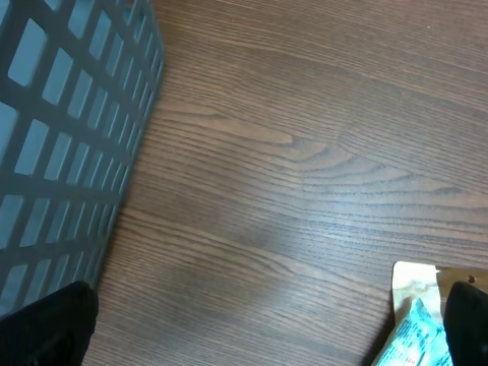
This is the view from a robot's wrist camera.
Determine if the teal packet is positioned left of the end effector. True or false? False
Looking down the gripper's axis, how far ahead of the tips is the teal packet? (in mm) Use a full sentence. Along where the gripper points, the separation between its tips and the teal packet is 131 mm.
